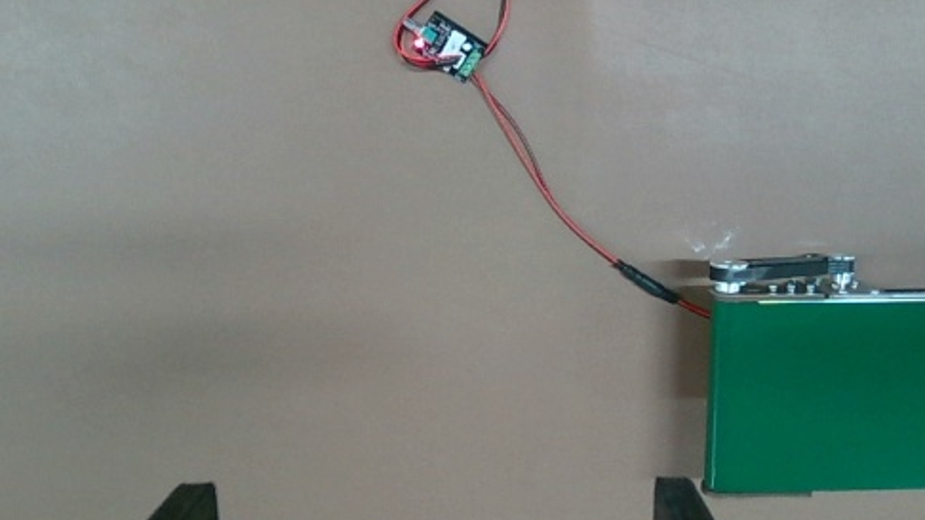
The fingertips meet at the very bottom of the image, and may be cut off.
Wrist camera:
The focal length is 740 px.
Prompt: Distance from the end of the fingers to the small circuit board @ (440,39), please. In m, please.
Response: 0.447

